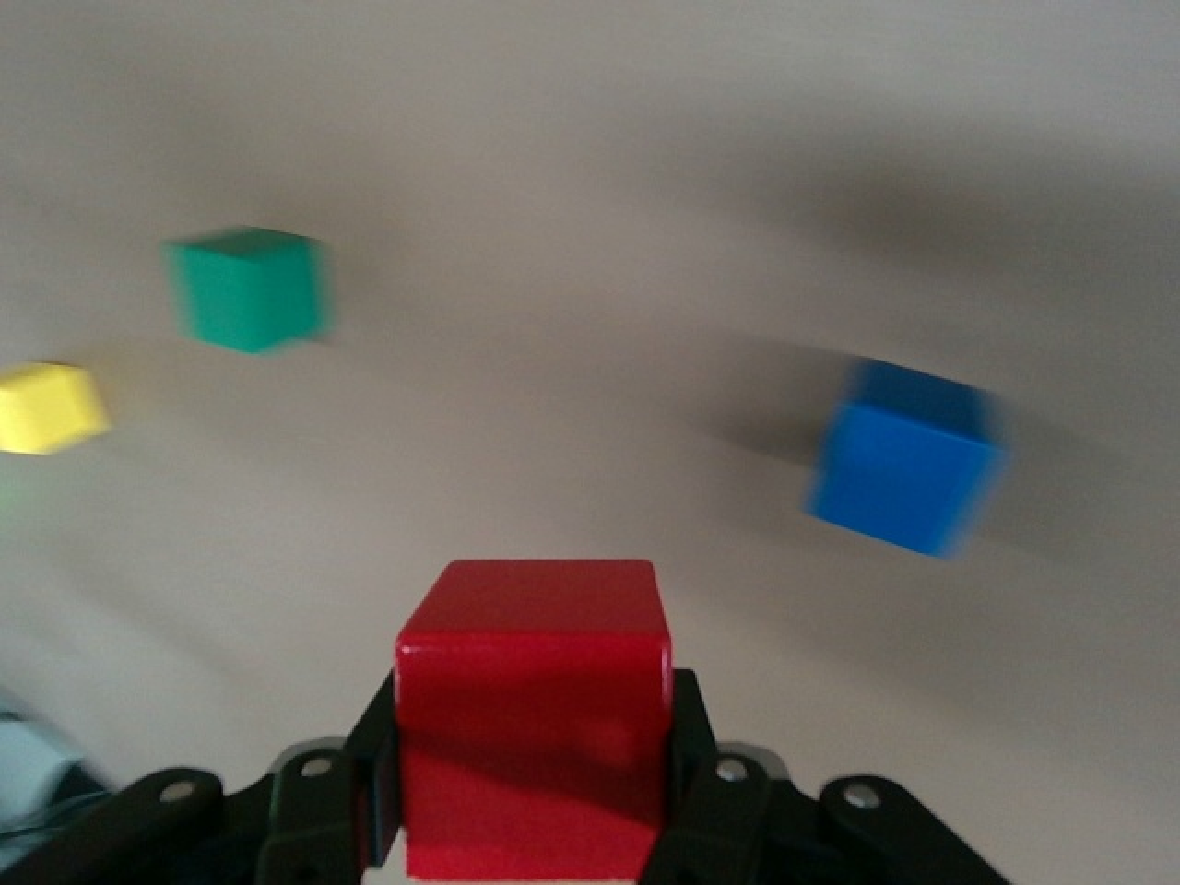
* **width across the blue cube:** 5.4cm
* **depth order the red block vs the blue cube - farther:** the blue cube
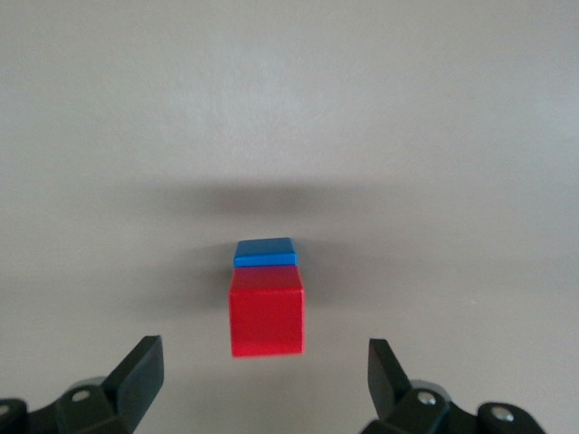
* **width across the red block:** 4.9cm
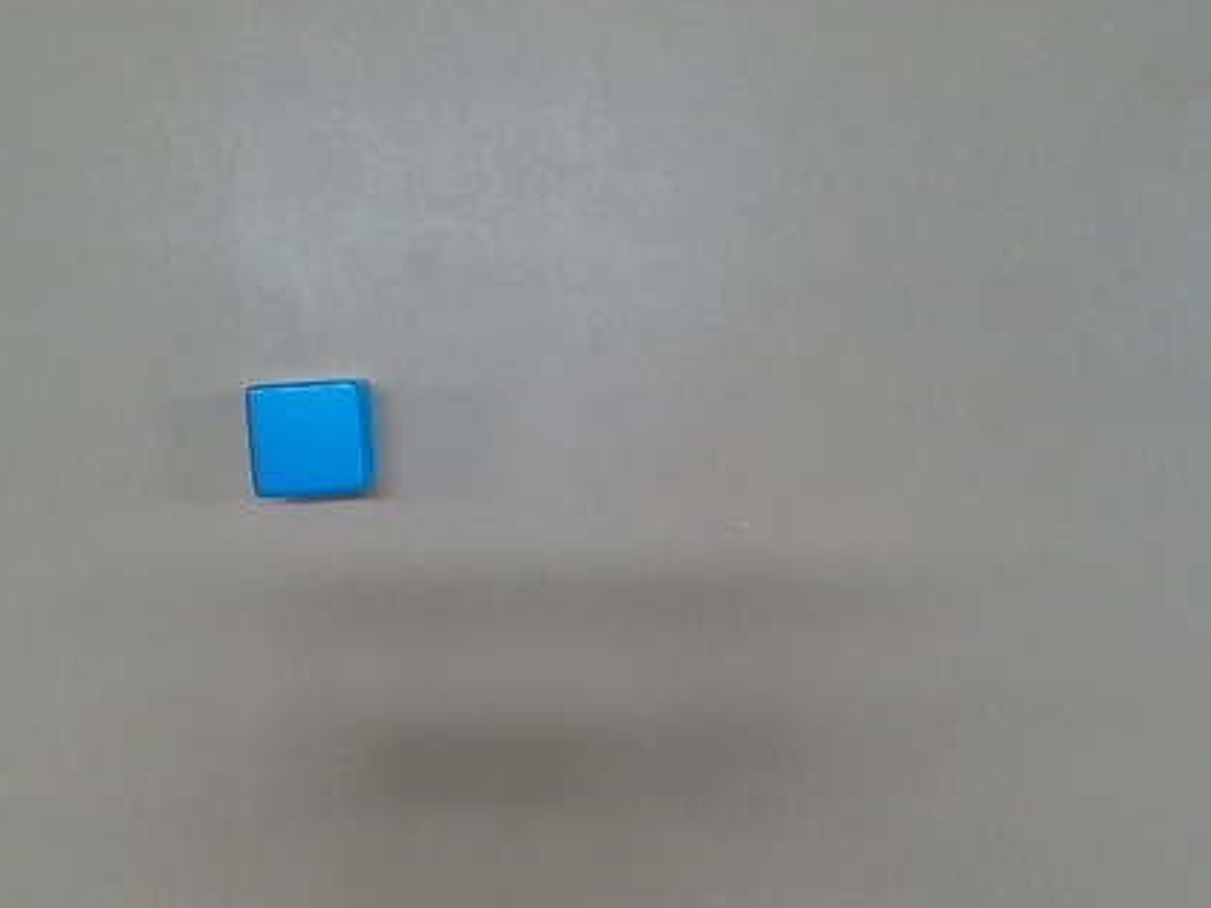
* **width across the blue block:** 5.7cm
